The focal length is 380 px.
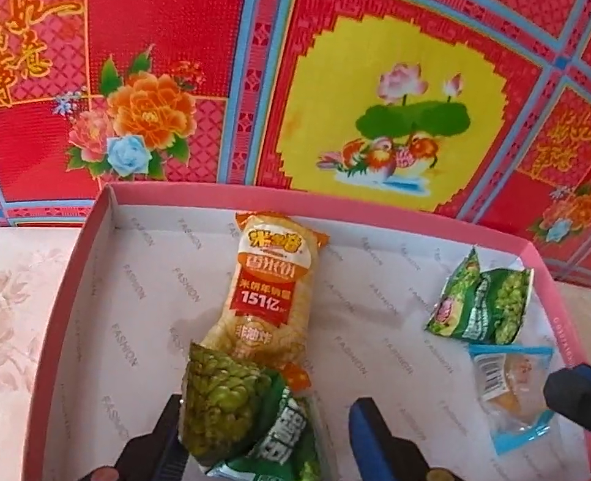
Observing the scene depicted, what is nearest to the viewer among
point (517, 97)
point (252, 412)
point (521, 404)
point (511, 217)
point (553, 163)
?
point (252, 412)

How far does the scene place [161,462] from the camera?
0.074 metres

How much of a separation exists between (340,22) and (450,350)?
0.174 m

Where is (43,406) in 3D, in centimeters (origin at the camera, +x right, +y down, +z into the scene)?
(-9.0, 5.6, 10.1)

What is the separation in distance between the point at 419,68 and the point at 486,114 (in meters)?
0.048

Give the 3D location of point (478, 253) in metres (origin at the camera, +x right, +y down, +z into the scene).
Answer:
(0.129, 0.005, 0.242)

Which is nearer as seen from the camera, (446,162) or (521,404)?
(521,404)

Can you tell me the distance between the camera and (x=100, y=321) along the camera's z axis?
15.4cm

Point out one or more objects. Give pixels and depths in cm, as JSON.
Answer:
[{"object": "pink box", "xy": [65, 356], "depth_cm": 12.5}]

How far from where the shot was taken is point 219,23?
5.29 inches

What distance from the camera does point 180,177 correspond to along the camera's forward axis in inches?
7.41

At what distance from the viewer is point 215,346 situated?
0.143 metres

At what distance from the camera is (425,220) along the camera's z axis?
0.221 metres

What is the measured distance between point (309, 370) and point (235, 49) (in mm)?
146

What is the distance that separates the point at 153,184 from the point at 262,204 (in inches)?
2.32

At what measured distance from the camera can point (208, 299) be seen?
177 millimetres

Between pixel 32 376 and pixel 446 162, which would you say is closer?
pixel 32 376

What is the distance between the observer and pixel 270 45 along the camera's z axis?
14.4cm
